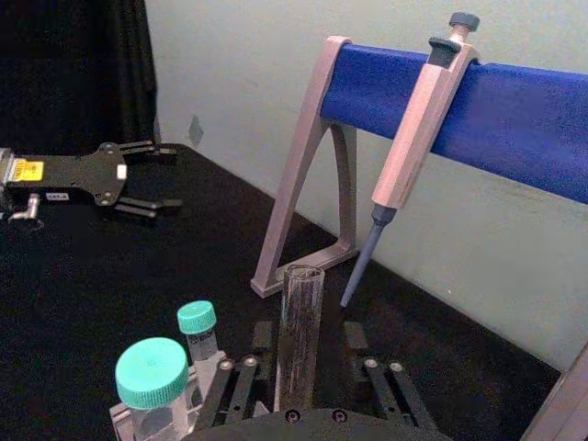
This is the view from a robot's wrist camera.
Could you tell me how far apart the surface at 579,346 and the surface at 360,119 really are? Answer in centimeters.
=> 29.9 cm.
What's the distance from my viewpoint to the surface at 274,224? Answer in centimeters.
=> 39.1 cm.
Which is more close to camera, the surface at 579,346 or the surface at 366,226?
=> The surface at 579,346.
Guess how far the surface at 219,197 is from the lens. Answer in centimeters.
=> 63.6 cm.
Depth to the surface at 582,241, please. Answer in centimeters.
=> 31.8 cm.
Taking depth into account, what's the distance between the surface at 366,226 and the surface at 331,315? Answer in centimeters.
=> 15.4 cm.
